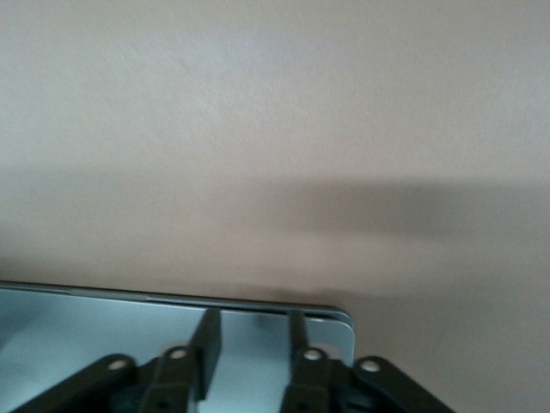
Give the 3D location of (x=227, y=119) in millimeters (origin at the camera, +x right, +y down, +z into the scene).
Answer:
(-28, -51, 190)

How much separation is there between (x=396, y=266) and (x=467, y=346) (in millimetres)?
66

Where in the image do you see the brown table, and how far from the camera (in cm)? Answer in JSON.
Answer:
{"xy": [275, 112], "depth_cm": 18.6}

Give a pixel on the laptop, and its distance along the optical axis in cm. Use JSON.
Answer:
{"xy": [77, 331], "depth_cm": 21.5}

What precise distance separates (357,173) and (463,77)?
74mm

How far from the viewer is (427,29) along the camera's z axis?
171 millimetres

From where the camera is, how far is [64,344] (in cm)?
21.8

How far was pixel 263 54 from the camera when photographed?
0.18 m

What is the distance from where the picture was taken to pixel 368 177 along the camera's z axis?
0.613 ft

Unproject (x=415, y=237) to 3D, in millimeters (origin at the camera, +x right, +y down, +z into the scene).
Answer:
(79, 17, 190)

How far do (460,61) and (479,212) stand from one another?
0.08 m

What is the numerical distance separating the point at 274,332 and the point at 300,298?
2.5cm

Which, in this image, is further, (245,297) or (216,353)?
(245,297)

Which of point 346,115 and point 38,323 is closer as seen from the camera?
point 346,115

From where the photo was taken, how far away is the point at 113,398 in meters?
0.10

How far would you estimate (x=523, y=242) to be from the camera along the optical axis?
184mm

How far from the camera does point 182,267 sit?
208 mm

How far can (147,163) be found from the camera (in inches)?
7.85
